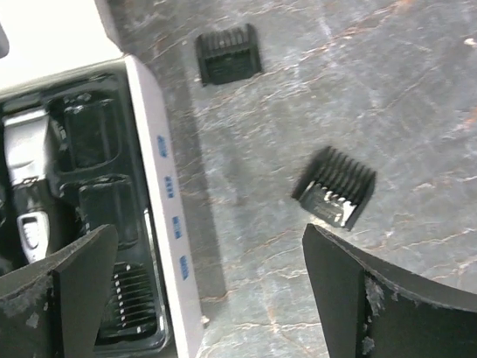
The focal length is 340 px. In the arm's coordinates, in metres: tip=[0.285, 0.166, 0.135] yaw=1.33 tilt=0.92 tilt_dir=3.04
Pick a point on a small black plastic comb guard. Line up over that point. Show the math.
Small black plastic comb guard: pixel (228, 56)
Going straight down, the gripper lands at: (240, 218)
Offset right in the picture ≈ -0.006 m
Offset up in the picture ≈ 0.125 m
Picture right, in the arm's axes = (cos(yaw), sin(yaw)) = (cos(1.33), sin(1.33)) = (0.238, 0.971)
Picture up, in the arm's axes = (-sin(yaw), cos(yaw)) = (-0.971, 0.238)
Move = offset right × picture right + offset up × picture up = -0.006 × (0.238, 0.971) + 0.125 × (-0.971, 0.238) = (-0.123, 0.024) m
New position = tip + move = (0.285, 0.166) + (-0.123, 0.024) = (0.162, 0.190) m
Distance to move = √((-0.123)² + 0.024²) = 0.125 m
Lined up before moving (within 0.02 m)? 0.125 ≥ 0.02, so no
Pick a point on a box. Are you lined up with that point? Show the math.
Box: pixel (57, 43)
Going straight down, the gripper lands at: (240, 218)
Offset right in the picture ≈ -0.111 m
Offset up in the picture ≈ 0.119 m
Picture right, in the arm's axes = (cos(yaw), sin(yaw)) = (cos(1.33), sin(1.33)) = (0.238, 0.971)
Picture up, in the arm's axes = (-sin(yaw), cos(yaw)) = (-0.971, 0.238)
Move = offset right × picture right + offset up × picture up = -0.111 × (0.238, 0.971) + 0.119 × (-0.971, 0.238) = (-0.142, -0.079) m
New position = tip + move = (0.285, 0.166) + (-0.142, -0.079) = (0.143, 0.087) m
Distance to move = √((-0.142)² + (-0.079)²) = 0.162 m
Lined up (within 0.02 m)? 0.162 ≥ 0.02, so no
